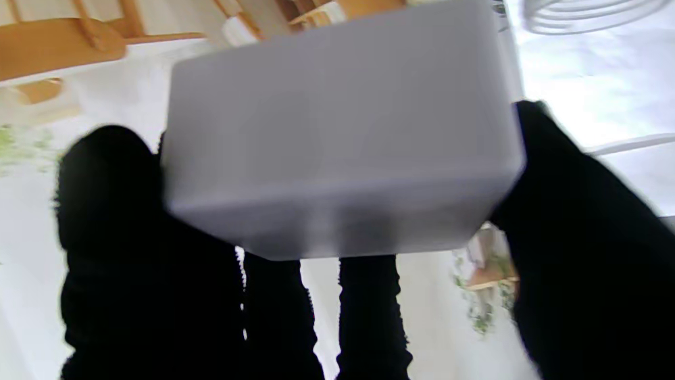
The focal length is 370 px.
distance from camera to the scraper at pixel 338,130?
6.3 centimeters
the depth at pixel 375,90?
6.4 centimeters
Estimate depth: pixel 32,88.
31.6 centimeters
